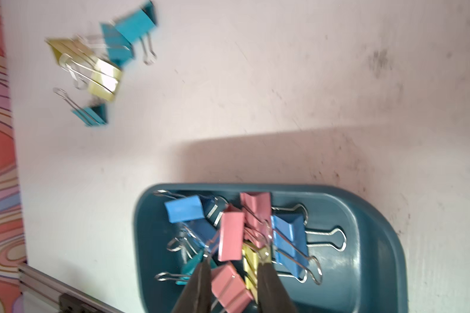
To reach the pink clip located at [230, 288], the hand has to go left.
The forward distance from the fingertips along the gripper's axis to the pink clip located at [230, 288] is 3.2 inches.
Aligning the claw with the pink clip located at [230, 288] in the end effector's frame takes 0.4 inches to the left and 5.3 inches down.
